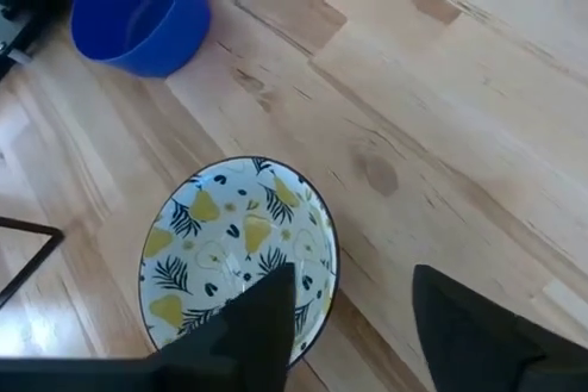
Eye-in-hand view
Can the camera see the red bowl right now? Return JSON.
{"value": false}

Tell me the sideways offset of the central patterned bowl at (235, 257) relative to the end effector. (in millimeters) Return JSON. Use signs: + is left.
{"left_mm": 69}

